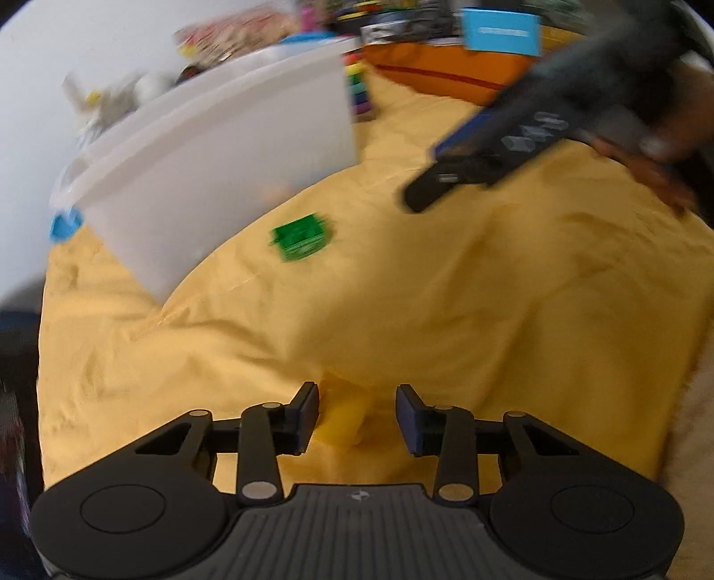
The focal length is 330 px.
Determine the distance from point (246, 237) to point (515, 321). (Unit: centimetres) About 20.6 centimetres apart.
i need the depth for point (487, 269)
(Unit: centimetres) About 20.2 centimetres from the camera.
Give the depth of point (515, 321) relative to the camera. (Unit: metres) The camera is 0.175 metres from point (515, 321).
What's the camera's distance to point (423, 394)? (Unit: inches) I'd estimate 6.5 inches.
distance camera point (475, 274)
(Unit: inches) Approximately 8.0 inches.
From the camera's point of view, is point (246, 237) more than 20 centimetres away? Yes
